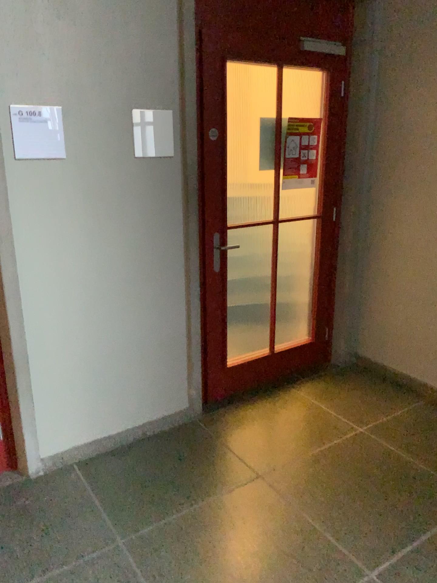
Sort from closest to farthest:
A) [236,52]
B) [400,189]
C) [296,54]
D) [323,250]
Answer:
[236,52], [296,54], [400,189], [323,250]

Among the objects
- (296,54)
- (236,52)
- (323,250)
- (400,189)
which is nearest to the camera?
(236,52)

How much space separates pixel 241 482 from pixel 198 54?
211cm

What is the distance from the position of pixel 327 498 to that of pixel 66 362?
4.54ft

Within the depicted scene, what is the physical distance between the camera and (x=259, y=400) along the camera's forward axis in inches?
120

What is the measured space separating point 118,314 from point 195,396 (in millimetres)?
721

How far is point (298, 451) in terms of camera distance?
100.0 inches

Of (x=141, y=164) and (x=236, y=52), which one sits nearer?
(x=141, y=164)

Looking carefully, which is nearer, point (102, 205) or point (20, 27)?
point (20, 27)

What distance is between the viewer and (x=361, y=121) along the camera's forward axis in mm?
3184

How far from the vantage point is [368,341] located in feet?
11.4

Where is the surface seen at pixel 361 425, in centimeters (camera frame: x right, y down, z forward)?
(82, 80, 276)

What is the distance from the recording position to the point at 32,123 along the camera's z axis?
2.02 m

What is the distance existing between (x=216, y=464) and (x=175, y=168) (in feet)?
4.98

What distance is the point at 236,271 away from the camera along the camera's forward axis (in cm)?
285

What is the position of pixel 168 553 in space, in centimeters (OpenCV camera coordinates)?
(-20, 106, 192)

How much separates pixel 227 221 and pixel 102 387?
1137mm

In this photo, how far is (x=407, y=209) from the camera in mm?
3037

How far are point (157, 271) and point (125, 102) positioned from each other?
0.83 m

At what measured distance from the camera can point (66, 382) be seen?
7.81 ft

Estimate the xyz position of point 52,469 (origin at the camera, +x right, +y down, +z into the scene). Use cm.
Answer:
(-83, 92, 242)

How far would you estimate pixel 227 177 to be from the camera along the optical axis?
2.71m

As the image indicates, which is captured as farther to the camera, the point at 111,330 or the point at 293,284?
the point at 293,284
